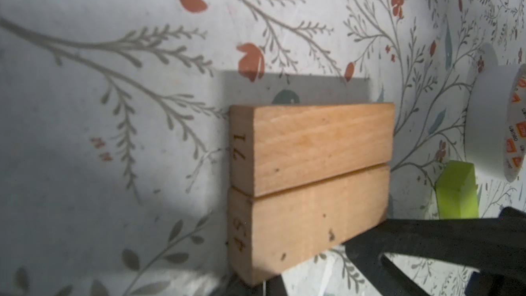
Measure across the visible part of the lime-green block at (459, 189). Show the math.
Actual size ≈ 3.0 cm
Edges: (435, 192), (476, 188)
Apparent size = √((476 − 435)² + (192 − 188)²) = 41 px
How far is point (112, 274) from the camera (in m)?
0.07
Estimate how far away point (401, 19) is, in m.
0.14
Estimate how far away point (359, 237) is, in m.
0.12
